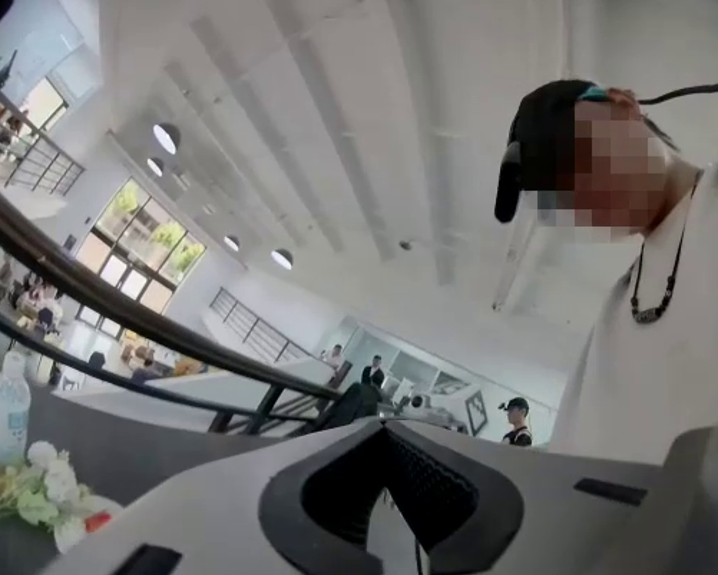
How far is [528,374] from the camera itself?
2778mm

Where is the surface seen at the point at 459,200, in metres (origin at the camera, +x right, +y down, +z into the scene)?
(1.242, -1.147, 2.531)

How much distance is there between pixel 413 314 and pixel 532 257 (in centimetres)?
241.3

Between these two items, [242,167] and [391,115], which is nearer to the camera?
[391,115]

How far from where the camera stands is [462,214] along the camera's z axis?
8.747 feet

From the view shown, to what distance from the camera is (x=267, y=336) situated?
17.170 ft

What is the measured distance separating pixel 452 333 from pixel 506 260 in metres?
1.770

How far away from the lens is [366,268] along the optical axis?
16.926 feet

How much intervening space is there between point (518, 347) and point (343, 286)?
391.7cm

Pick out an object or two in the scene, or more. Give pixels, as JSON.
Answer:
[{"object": "slice", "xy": [99, 522]}]

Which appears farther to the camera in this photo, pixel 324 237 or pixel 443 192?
pixel 324 237

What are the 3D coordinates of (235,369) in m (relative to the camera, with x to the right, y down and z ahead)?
(-0.408, 0.255, 0.639)

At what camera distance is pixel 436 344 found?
370.5 cm

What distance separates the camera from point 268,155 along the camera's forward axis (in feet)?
12.090

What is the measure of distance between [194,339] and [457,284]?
4152 millimetres

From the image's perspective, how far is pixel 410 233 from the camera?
11.948 feet

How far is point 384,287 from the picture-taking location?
473.1cm

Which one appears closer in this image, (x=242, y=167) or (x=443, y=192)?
(x=443, y=192)
